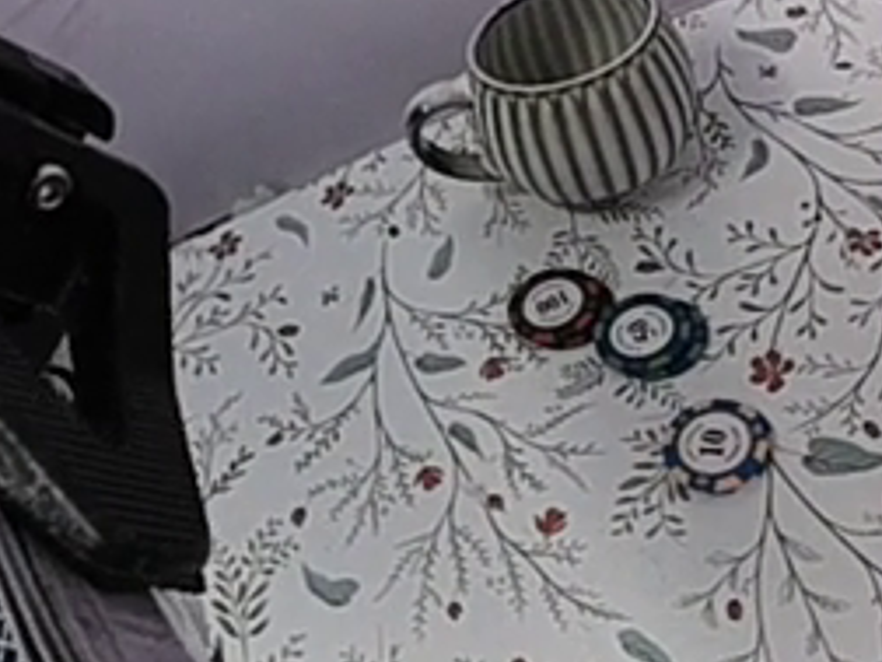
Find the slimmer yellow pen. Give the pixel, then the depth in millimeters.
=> Not in this picture
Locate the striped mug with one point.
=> <572, 96>
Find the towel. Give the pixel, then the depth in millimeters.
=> Can't see any towel
